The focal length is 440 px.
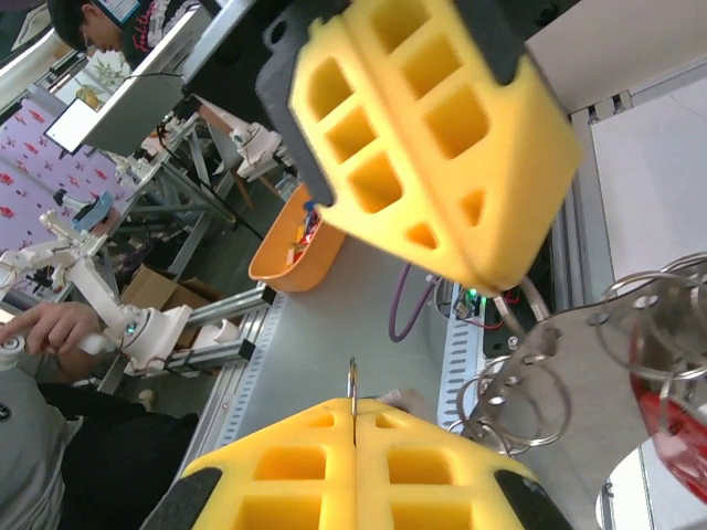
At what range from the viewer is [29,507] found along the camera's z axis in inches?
30.16

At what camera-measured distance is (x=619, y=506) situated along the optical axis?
11.66 inches

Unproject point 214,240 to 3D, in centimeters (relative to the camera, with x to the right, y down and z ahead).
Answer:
(-120.5, -22.0, 383.3)

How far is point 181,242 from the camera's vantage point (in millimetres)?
3696

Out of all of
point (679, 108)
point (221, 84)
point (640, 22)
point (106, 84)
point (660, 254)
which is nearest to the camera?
point (221, 84)

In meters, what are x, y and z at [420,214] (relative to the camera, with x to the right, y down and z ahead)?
(0.013, -0.010, 0.083)

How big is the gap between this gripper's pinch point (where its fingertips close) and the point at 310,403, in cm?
49.6

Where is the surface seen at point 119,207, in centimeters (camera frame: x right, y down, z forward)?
(-164.7, -41.3, 306.9)

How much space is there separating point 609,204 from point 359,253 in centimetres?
36.3

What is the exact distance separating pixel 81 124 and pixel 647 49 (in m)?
3.73

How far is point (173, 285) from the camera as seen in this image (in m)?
2.59

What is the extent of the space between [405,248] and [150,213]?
13.029 feet

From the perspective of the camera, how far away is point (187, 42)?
30.01 inches

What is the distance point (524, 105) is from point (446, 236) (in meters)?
0.03

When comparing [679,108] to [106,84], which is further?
[106,84]

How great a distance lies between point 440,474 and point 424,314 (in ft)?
1.52

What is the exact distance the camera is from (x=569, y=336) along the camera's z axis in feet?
0.31

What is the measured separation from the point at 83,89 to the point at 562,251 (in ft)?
13.47

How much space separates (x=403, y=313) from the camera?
1.811ft

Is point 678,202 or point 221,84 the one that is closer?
point 221,84

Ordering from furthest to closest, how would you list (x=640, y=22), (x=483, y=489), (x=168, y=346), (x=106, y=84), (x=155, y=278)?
1. (x=106, y=84)
2. (x=155, y=278)
3. (x=168, y=346)
4. (x=640, y=22)
5. (x=483, y=489)

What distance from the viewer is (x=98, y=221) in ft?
9.40

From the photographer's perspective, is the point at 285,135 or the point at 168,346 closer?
the point at 285,135

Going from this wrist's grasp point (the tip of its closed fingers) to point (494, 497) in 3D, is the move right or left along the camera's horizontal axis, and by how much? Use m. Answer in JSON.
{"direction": "right", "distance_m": 0.018}

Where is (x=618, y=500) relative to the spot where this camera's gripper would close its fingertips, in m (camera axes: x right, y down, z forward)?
(0.184, 0.130, 0.205)

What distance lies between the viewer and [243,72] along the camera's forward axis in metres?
0.12

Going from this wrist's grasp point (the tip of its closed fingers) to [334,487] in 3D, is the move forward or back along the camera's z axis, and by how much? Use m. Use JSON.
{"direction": "back", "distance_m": 0.034}
